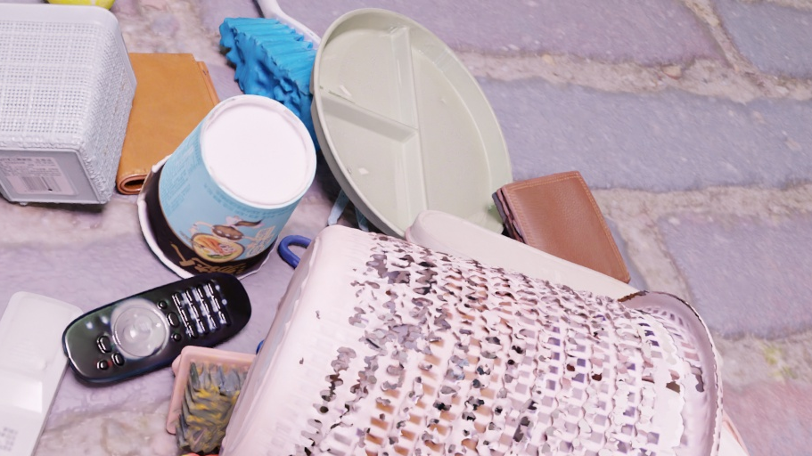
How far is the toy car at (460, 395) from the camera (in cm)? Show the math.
Edges: (465, 355), (465, 436)
Real span ≈ 6.1 cm
Span in pixels = 436 - 355 = 81 px
Focal length ≈ 820 px
Distance from the camera = focal length · real span / span in pixels = 820 · 6.1 / 81 = 61.8 cm
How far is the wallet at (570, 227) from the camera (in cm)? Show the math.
Edges: (573, 170), (627, 283)
Real span ≈ 11.2 cm
Span in pixels = √((627 - 573)² + (283 - 170)²) = 125 px
Distance from the camera = focal length · real span / span in pixels = 820 · 11.2 / 125 = 73.5 cm
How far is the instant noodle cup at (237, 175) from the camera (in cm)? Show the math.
Edges: (276, 101), (174, 272)
Real span ≈ 13.9 cm
Span in pixels = √((276 - 174)² + (272 - 101)²) = 199 px
Distance from the camera = focal length · real span / span in pixels = 820 · 13.9 / 199 = 57.3 cm
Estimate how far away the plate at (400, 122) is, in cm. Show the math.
Edges: (396, 13), (396, 236)
Real span ≈ 19.2 cm
Span in pixels = 236 - 13 = 223 px
Distance from the camera = focal length · real span / span in pixels = 820 · 19.2 / 223 = 70.6 cm
